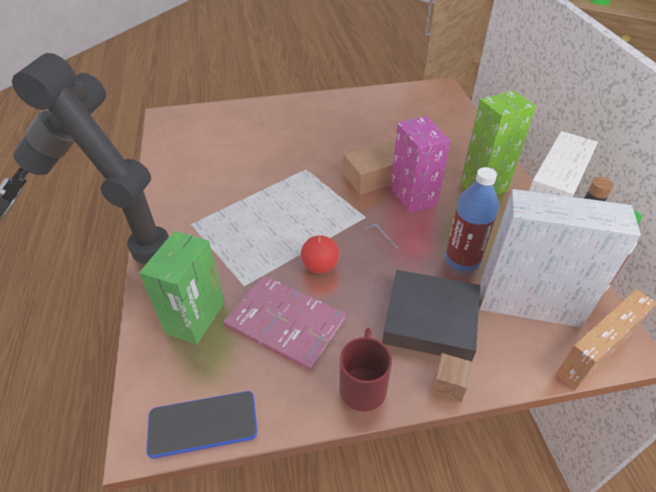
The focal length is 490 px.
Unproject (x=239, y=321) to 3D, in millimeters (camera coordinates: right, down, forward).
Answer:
(-150, 128, 842)

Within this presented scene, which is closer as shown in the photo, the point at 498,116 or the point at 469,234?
the point at 469,234

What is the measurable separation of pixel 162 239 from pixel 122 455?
397 mm

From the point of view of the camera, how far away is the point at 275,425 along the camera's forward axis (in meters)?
0.727

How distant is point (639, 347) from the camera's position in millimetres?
816

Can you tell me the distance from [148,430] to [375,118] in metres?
0.923

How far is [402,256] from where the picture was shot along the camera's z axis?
37.79 inches

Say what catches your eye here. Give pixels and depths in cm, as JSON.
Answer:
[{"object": "book", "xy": [285, 321], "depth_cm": 84.0}, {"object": "phone", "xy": [201, 424], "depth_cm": 72.1}, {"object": "box", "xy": [370, 166], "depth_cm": 106.3}]

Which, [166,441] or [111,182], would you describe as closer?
[166,441]

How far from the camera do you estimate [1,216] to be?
937 mm

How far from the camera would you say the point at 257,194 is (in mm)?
1089

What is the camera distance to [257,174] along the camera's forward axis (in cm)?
114.0

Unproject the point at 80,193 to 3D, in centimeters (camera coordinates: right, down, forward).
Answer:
(-106.8, -22.5, 213.8)

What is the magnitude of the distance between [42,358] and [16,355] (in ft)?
0.287

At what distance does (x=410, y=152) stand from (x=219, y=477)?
98.7 centimetres

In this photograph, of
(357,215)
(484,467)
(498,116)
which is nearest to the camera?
(498,116)

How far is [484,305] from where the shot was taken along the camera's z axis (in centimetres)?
85.9

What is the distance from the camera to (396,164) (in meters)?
1.043
